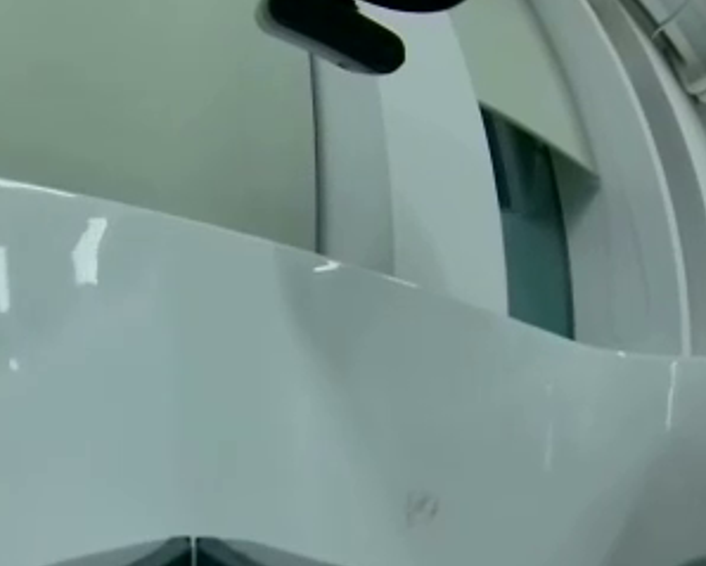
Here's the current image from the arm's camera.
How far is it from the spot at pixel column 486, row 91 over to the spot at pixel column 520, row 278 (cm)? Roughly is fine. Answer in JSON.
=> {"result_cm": 56}
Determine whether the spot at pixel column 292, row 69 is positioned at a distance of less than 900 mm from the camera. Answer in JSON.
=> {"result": true}
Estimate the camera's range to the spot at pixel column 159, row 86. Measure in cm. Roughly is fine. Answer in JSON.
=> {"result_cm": 39}
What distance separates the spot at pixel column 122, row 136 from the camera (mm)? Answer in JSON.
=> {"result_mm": 355}
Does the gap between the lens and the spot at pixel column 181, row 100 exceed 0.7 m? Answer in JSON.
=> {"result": false}
